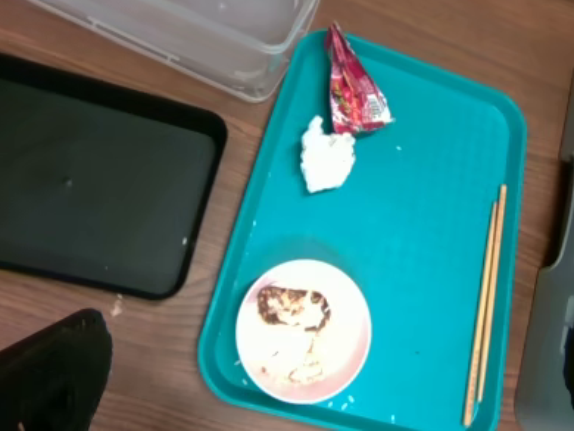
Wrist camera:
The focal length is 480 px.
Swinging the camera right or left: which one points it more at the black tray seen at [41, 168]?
left
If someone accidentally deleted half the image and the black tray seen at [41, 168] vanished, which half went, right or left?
left
